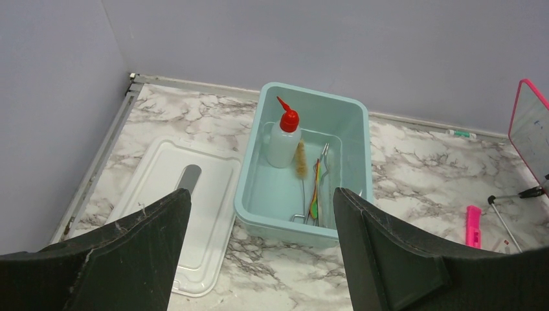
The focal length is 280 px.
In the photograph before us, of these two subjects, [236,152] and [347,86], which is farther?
[347,86]

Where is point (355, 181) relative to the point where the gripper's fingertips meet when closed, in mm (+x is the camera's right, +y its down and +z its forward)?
(149, 22, 356)

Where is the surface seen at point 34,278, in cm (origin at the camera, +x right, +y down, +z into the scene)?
(-4.5, 2.2, 5.1)

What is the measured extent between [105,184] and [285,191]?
1.154 ft

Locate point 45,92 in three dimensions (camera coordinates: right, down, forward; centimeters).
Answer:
(-37.5, -10.8, 44.9)

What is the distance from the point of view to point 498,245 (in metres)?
0.601

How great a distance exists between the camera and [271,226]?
399 millimetres

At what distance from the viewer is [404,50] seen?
60.6cm

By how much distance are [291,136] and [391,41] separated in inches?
11.87

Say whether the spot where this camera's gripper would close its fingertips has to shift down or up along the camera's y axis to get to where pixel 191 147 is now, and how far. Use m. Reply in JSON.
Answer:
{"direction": "up", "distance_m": 0.043}

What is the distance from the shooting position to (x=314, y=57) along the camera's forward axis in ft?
2.086

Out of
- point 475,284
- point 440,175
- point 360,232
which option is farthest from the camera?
point 440,175

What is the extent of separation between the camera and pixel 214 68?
68.2 centimetres

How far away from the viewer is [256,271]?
0.497m

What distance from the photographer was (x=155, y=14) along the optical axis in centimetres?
57.4

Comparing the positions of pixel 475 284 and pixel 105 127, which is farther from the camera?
pixel 105 127

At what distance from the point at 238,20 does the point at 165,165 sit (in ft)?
1.088

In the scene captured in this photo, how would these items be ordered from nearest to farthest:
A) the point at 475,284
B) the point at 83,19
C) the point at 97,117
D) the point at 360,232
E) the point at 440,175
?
1. the point at 475,284
2. the point at 360,232
3. the point at 83,19
4. the point at 97,117
5. the point at 440,175

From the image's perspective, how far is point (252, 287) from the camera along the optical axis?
1.582 ft

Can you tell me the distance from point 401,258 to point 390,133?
71.4cm

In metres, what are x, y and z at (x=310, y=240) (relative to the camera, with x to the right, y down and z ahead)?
(0.056, 0.138, 0.474)

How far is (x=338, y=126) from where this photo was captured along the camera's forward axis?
24.07 inches

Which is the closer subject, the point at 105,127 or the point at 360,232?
the point at 360,232

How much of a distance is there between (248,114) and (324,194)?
269mm

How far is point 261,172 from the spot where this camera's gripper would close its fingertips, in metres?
0.451

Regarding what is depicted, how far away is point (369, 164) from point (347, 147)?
10.9cm

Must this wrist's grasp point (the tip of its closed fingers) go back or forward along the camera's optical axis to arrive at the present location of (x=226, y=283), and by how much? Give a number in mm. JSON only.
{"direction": "forward", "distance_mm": 330}
